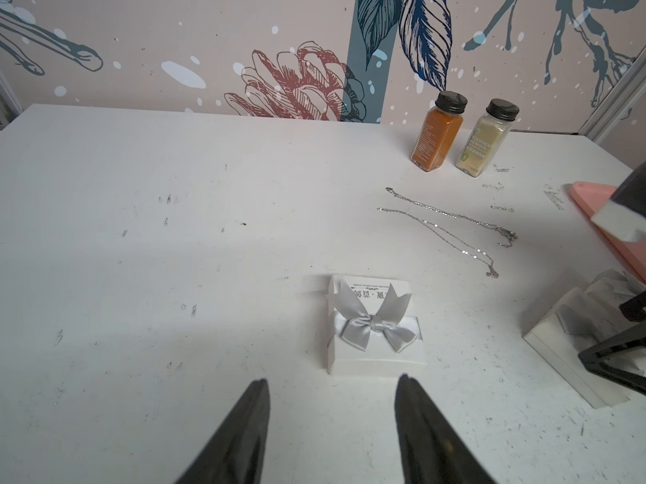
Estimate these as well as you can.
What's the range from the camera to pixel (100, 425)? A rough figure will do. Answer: 8 in
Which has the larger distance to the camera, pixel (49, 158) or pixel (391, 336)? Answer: pixel (49, 158)
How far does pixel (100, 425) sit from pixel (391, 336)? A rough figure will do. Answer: 8 in
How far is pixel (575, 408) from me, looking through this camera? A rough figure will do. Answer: 9 in
